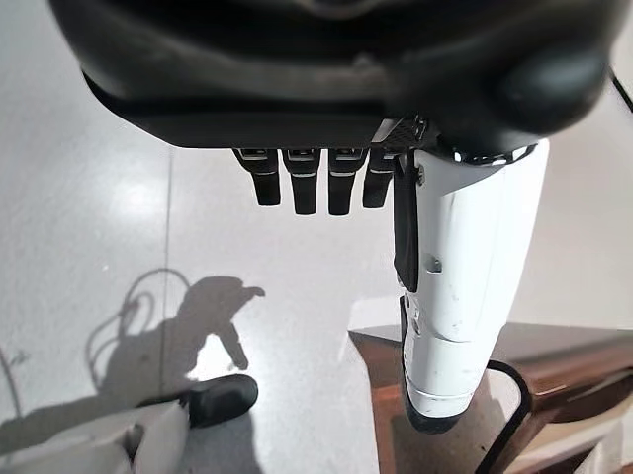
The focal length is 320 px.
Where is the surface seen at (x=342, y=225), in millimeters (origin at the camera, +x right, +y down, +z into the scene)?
(35, -13, 645)

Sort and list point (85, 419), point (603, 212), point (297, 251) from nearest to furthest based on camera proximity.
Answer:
point (85, 419) → point (297, 251) → point (603, 212)

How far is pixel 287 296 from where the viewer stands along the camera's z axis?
559mm

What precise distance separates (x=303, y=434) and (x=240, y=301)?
22.1cm

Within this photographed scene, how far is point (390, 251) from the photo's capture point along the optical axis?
0.651 metres

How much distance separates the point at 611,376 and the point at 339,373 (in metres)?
0.349

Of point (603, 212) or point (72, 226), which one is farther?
point (603, 212)

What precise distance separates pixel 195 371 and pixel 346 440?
9.93 inches

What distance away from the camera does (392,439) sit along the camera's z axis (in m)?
0.510

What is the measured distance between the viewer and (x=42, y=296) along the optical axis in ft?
1.516

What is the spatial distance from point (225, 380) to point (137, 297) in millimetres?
185

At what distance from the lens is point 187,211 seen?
1.867 feet

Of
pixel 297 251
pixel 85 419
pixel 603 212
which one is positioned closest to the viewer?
pixel 85 419

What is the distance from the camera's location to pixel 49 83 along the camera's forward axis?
1.911 ft

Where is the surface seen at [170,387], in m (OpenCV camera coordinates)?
(-0.222, 0.224, 0.462)

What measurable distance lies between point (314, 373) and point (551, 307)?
552 mm

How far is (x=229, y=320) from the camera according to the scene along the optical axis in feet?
1.701

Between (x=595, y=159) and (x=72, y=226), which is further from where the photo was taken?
(x=595, y=159)

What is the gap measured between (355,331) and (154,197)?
423mm

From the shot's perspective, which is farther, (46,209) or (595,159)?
(595,159)

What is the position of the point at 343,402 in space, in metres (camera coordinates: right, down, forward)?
(0.029, 0.272, 0.514)

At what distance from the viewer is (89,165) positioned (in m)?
0.549

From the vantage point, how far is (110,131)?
1.911 feet
